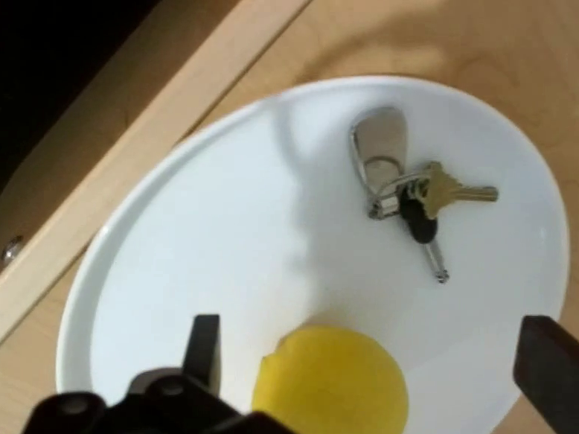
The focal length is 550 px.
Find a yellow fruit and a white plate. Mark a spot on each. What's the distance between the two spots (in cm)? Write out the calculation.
Yellow fruit: pixel (331, 384), depth ≈ 22.8 cm
White plate: pixel (242, 239), depth ≈ 24.1 cm
Offset across the image ≈ 7.2 cm
Depth offset = 24.1 - 22.8 = 1.3 cm
Total distance = sqrt(offset across the image^2 + depth offset^2) = sqrt(7.2^2 + 1.3^2) = 7.3 cm
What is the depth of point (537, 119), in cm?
26.8
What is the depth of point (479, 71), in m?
0.247
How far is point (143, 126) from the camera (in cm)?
21.0
